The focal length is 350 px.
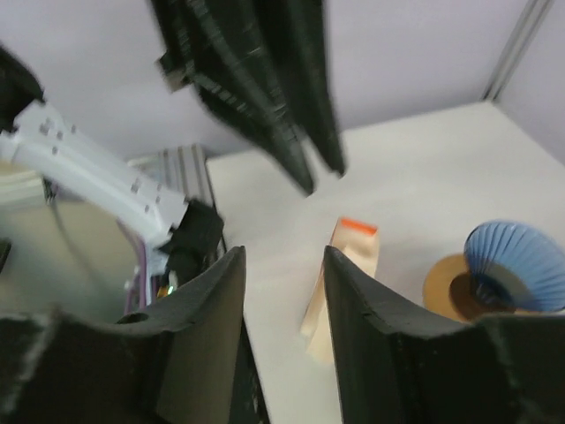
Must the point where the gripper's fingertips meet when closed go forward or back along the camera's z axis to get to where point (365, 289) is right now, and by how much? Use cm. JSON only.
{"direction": "back", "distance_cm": 5.5}

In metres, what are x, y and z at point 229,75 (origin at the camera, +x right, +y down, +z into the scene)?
(-0.025, -0.059, 0.147)

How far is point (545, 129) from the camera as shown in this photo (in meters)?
0.753

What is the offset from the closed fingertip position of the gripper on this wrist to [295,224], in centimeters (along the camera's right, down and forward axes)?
(1.7, 0.2, 46.3)

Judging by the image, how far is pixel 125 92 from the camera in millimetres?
613

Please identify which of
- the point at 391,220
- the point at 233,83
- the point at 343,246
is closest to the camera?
the point at 233,83

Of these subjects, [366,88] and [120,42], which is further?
[366,88]

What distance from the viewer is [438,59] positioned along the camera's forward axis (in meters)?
0.750

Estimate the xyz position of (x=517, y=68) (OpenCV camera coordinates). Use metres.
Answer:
(0.533, -0.335, 0.786)

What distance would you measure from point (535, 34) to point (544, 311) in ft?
2.334

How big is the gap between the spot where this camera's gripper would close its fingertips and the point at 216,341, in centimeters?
5.9

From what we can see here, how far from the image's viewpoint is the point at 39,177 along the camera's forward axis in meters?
0.666

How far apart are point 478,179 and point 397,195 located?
0.173m

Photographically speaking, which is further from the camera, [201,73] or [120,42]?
[120,42]

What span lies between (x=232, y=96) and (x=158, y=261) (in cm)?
46.7

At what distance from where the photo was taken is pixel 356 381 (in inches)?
3.53

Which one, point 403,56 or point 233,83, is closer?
point 233,83

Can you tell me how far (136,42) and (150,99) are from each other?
10.3 centimetres

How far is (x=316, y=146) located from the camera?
17.6cm

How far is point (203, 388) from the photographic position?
8.2cm

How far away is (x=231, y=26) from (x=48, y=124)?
316mm

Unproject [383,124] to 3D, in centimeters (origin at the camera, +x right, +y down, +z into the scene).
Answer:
(22.1, -20.2, 78.2)

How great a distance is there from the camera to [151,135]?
2.269 feet

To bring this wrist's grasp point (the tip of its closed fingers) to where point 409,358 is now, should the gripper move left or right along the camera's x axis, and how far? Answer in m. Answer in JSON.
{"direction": "right", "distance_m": 0.019}

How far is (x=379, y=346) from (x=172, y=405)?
0.135ft

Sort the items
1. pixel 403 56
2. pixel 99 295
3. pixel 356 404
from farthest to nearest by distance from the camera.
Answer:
pixel 403 56, pixel 99 295, pixel 356 404

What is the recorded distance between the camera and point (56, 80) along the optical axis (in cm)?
56.4
